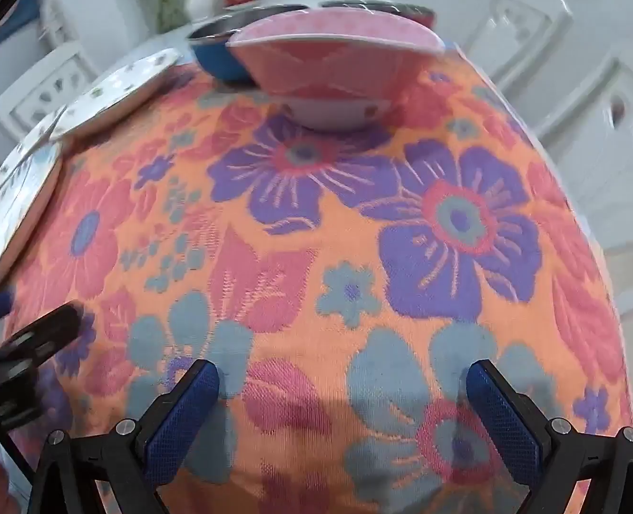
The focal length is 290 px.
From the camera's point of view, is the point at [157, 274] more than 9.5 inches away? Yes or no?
no
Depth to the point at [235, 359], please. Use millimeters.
103 millimeters
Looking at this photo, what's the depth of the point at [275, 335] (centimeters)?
10.7 centimeters
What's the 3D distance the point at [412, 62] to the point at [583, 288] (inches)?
5.5 inches
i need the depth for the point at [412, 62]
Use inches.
4.2 inches
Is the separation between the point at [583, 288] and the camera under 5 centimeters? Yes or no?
no
